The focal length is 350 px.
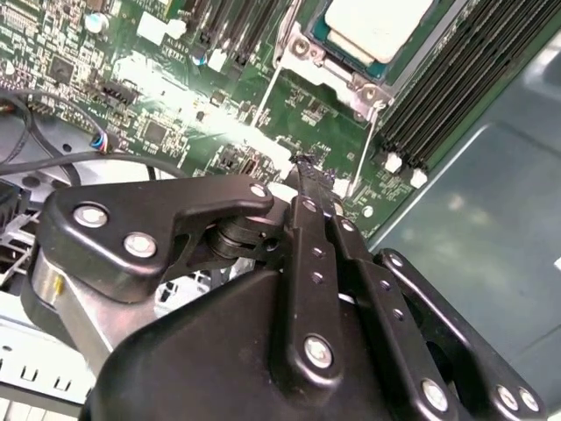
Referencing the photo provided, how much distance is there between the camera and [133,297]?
2.72 inches

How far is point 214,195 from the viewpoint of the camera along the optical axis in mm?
101

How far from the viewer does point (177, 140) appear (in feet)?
0.701

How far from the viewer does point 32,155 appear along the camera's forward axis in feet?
0.695

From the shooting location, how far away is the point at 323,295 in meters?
0.078

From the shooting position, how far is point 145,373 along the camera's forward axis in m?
0.051

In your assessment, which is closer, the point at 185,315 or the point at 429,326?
the point at 185,315

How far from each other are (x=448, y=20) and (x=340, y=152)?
3.51 inches

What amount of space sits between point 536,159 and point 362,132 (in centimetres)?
8.9

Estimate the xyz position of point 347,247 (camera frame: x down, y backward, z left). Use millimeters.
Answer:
(13, -113, -22)

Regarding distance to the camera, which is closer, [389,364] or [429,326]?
[389,364]

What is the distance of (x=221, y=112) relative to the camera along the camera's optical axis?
0.672 ft

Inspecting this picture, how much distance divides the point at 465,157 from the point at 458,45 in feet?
0.207

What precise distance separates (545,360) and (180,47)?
0.214 metres

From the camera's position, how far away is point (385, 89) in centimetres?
19.5

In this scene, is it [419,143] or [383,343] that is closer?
[383,343]

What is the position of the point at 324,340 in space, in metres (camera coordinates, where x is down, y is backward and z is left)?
(0.025, -0.065, -0.009)

